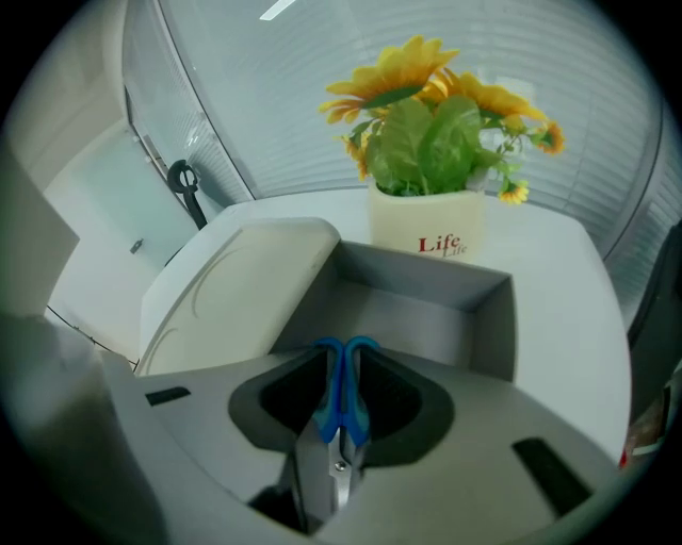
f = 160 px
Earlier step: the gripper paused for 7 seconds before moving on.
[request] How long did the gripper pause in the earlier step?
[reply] The gripper paused for 7 seconds.
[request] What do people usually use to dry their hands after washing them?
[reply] A towel
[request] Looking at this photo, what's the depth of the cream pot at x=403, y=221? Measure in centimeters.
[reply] 12.3 cm.
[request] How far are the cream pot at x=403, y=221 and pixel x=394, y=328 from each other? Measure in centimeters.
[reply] 8.7 cm.
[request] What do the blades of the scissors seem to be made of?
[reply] They seem to be made of shiny metal.
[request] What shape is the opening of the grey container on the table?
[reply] The opening looks rectangular.
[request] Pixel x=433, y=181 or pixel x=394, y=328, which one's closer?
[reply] Pixel x=433, y=181.
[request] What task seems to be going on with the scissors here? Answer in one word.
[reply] Storing
